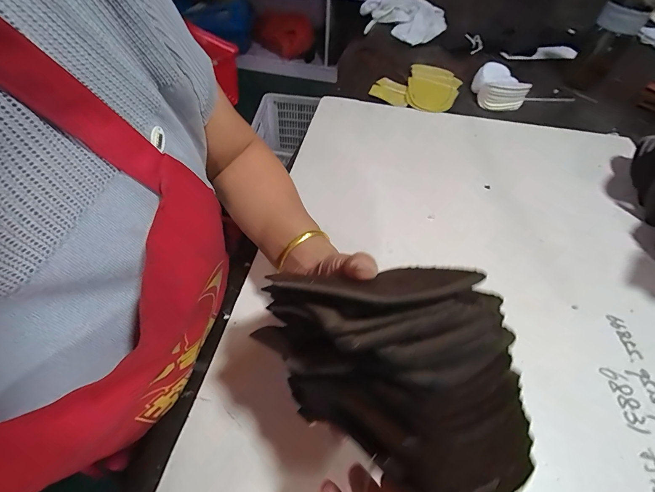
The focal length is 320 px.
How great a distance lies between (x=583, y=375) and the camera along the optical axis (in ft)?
1.100

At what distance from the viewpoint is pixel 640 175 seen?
0.487 metres

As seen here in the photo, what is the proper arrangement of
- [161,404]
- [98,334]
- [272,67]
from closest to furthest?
[98,334] → [161,404] → [272,67]

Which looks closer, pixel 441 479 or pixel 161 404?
pixel 441 479

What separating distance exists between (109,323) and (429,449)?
0.617ft

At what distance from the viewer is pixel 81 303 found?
0.586 feet

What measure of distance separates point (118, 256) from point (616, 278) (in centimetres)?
54.2

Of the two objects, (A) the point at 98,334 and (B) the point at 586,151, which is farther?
(B) the point at 586,151

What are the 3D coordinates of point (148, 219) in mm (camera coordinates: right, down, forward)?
(-111, -17, 199)

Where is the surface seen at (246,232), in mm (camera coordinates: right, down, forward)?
(-88, -14, 349)

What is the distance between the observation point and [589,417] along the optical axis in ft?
1.022

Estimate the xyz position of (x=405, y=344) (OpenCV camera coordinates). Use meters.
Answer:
(0.039, 0.049, 0.160)

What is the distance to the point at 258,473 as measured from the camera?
10.69 inches

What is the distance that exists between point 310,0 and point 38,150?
2338mm

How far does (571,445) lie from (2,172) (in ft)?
1.491

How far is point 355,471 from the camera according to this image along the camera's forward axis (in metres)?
0.216

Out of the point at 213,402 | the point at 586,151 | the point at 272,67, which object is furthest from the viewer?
the point at 272,67

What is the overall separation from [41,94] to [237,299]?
0.260 meters

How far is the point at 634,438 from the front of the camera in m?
0.305

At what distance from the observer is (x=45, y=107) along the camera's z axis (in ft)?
0.494

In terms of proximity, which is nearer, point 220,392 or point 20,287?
point 20,287

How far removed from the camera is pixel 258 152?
1.197 feet

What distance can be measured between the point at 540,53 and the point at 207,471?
3.574 ft
